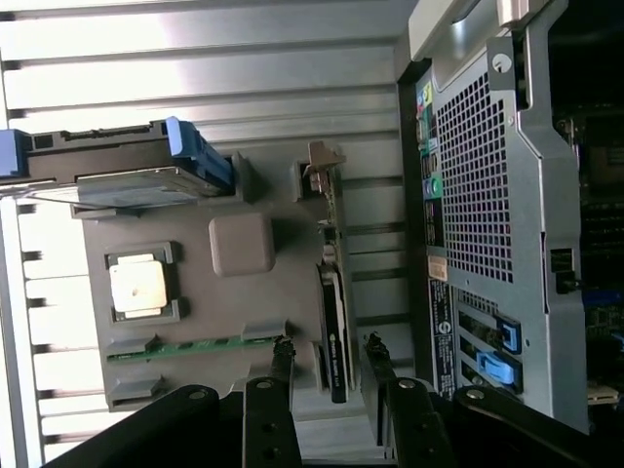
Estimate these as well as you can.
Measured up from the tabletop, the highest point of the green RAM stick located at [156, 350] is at 0.03 metres.
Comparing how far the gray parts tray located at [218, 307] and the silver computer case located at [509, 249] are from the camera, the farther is the gray parts tray.
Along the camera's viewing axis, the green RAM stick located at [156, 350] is 0.30 metres out.
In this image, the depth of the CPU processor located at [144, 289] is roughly 0.30 metres.
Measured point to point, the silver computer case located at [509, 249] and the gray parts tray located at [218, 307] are 0.23 metres apart.
